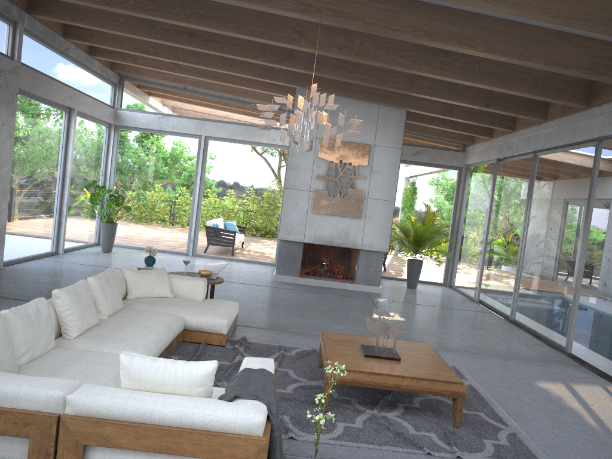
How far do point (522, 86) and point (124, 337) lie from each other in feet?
18.1

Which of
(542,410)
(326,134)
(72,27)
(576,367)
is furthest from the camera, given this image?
(72,27)

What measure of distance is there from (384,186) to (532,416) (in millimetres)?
5796

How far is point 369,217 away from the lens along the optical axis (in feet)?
31.8

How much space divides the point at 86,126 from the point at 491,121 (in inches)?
301

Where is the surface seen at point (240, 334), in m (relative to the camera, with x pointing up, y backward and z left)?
(-1.15, -5.80, 0.72)

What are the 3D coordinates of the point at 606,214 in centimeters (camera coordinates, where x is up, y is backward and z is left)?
(38, -1365, -773)

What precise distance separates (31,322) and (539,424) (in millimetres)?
3844

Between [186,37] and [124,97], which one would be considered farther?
[124,97]

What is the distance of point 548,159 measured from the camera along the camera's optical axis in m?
8.00

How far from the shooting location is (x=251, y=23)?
659 cm

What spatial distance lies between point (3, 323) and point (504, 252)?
8077 mm

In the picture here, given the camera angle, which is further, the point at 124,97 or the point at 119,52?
the point at 124,97

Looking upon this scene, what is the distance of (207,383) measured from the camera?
2683 mm

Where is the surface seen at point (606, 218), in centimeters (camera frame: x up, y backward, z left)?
(28, -1363, -772)

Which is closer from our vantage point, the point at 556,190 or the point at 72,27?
the point at 556,190

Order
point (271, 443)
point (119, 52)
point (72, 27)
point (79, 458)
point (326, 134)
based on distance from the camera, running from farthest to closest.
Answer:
point (119, 52) > point (72, 27) > point (326, 134) > point (271, 443) > point (79, 458)

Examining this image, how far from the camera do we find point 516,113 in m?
7.83

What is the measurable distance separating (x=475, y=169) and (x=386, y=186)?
259 cm

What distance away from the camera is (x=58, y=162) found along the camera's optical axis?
31.1 ft

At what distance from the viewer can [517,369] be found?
5.78 meters

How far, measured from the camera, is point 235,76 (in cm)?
1000

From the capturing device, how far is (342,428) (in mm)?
3676
